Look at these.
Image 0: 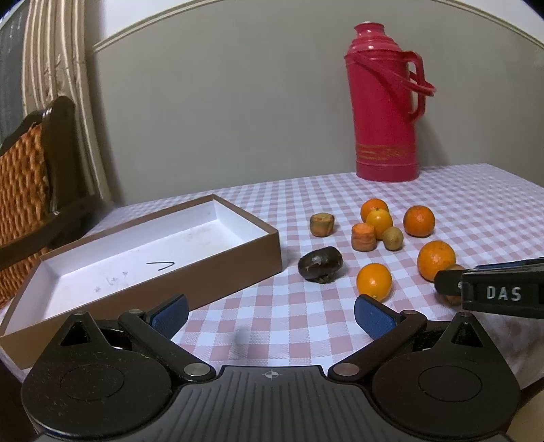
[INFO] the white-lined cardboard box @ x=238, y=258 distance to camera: 22.9 cm
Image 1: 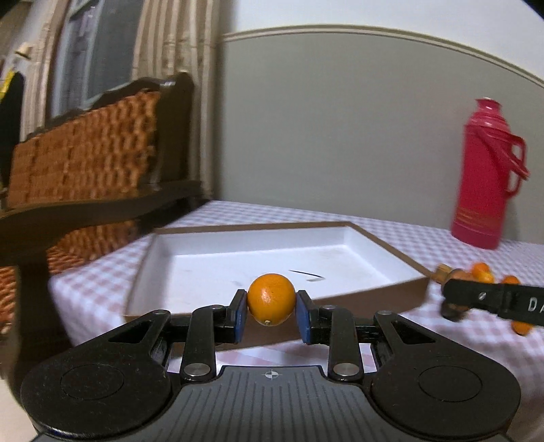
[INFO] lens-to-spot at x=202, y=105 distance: 66.7 cm
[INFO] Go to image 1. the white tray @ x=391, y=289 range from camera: 23.4 cm
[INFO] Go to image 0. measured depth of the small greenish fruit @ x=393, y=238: 25.1 cm
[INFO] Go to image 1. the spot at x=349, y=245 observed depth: 43.6 cm
